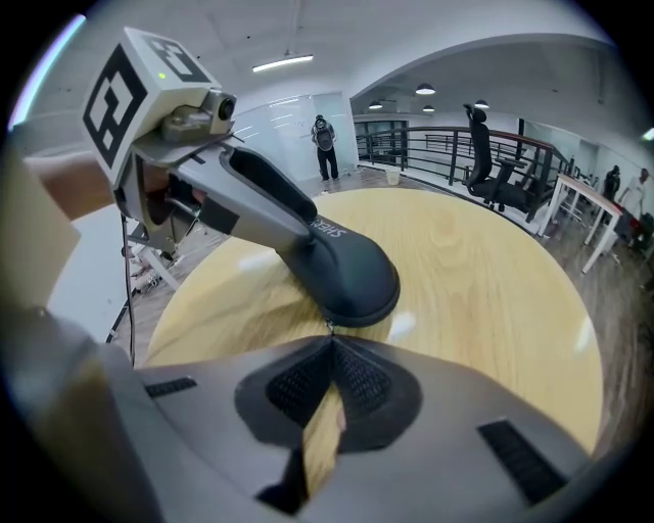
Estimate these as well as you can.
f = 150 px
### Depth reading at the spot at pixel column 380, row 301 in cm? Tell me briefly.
10.0 cm, roughly.

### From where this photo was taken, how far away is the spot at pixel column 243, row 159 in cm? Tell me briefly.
I'd estimate 11.0 cm.

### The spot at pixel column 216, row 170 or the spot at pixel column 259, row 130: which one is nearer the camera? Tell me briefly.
The spot at pixel column 216, row 170, it seems.

